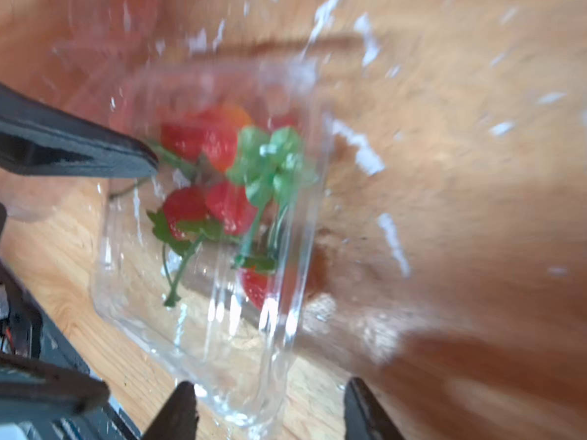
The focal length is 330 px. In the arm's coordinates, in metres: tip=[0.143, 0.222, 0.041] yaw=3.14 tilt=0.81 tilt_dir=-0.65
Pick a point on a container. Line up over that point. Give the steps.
Container: at (218, 331)
Spot straight below the gripper: (330, 364)
Offset right in the picture: about -0.058 m
Offset up in the picture: about -0.002 m
Picture right, in the arm's axes = (cos(yaw), sin(yaw)) = (cos(3.14), sin(3.14)) = (-1.000, 0.002)
Picture up, in the arm's axes = (-sin(yaw), cos(yaw)) = (-0.002, -1.000)
Move = offset right * picture right + offset up * picture up = -0.058 * (-1.000, 0.002) + (-0.002) * (-0.002, -1.000) = (0.058, 0.002) m
New position = tip + move = (0.143, 0.222) + (0.058, 0.002) = (0.201, 0.224) m
Length of the move = sqrt(0.058^2 + 0.002^2) = 0.058 m
Already lined up (within 0.02 m)? 0.058 >= 0.02, so no
